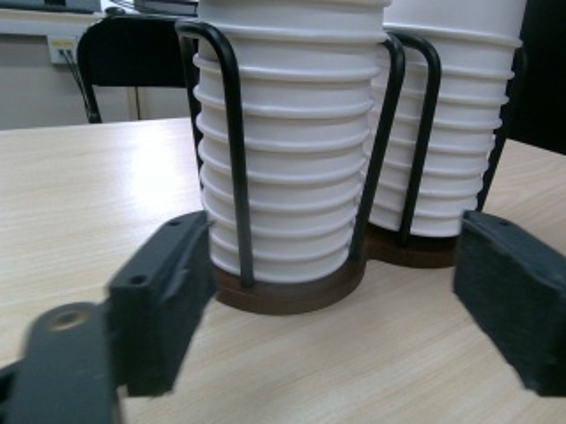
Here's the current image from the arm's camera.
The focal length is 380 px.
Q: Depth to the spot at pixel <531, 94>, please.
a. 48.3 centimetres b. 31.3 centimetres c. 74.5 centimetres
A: c
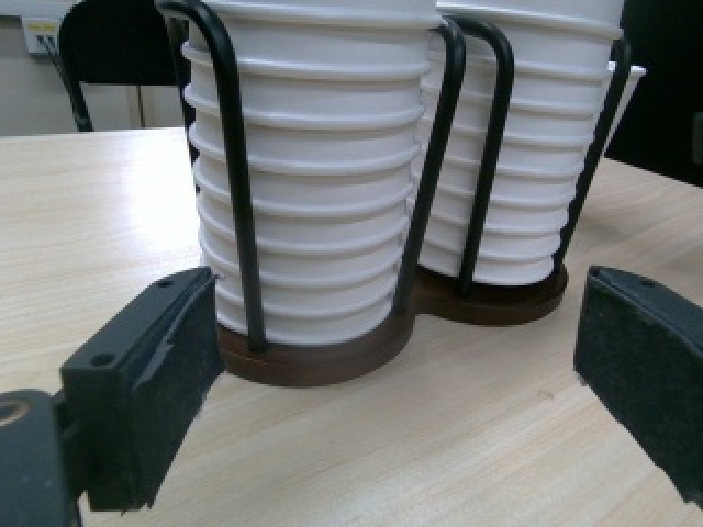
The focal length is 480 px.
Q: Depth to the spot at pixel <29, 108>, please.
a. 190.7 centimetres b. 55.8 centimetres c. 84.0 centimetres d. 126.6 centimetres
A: d
